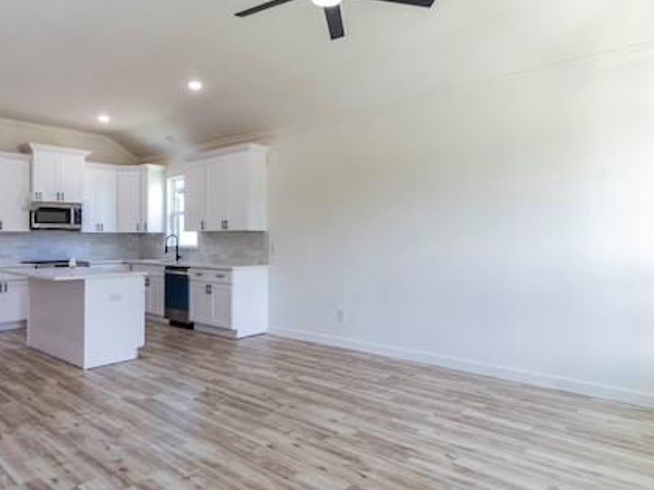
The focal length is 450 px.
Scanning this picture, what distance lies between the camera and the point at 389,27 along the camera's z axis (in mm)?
3933

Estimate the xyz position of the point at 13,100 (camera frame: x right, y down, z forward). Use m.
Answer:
(-4.00, -1.84, 5.33)

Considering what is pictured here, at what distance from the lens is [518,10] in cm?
371

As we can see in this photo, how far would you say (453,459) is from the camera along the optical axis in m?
2.71

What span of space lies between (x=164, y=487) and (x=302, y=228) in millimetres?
4013

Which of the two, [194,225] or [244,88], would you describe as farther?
[194,225]

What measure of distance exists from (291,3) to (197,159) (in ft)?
11.0

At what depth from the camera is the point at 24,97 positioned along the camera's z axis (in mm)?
5242

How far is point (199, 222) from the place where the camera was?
644 cm

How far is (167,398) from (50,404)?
886 mm

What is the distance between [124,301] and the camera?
4.38 metres

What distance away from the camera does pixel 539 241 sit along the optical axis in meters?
4.31

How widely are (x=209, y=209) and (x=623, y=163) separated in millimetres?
4633

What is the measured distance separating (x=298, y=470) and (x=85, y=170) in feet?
20.1

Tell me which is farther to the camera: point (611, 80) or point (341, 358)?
point (341, 358)

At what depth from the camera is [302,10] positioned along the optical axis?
12.1 feet

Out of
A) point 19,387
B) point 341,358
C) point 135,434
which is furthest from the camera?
point 341,358

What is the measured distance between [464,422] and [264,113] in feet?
13.7

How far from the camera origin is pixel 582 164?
4135 millimetres

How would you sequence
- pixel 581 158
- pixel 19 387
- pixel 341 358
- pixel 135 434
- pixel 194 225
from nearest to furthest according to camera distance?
pixel 135 434
pixel 19 387
pixel 581 158
pixel 341 358
pixel 194 225

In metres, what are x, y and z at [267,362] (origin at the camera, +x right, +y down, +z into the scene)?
(-0.64, 1.25, 4.62)

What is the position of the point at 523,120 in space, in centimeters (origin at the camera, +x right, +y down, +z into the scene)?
(171, -109, 439)
